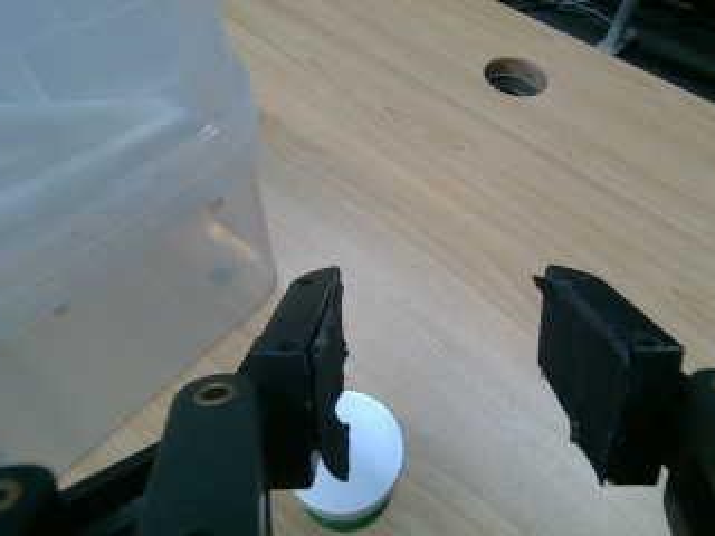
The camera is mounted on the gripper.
<question>How far does the small white-lidded jar near (360, 454) lie from the point of view of this shot? (in mm)</question>
<answer>160 mm, roughly.</answer>
<question>How far from the camera would you say the surface at (217, 383) is? (in mm)</question>
<answer>71 mm or so.</answer>
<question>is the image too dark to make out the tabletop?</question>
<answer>no, it's lit well enough</answer>
<question>Measure the straight-line distance from the small white-lidded jar near (360, 454) to the surface at (454, 383). (in mm)</question>
<answer>~82 mm</answer>
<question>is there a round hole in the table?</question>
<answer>yes, near the far edge</answer>
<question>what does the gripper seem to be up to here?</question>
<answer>possibly reaching for a small round container</answer>
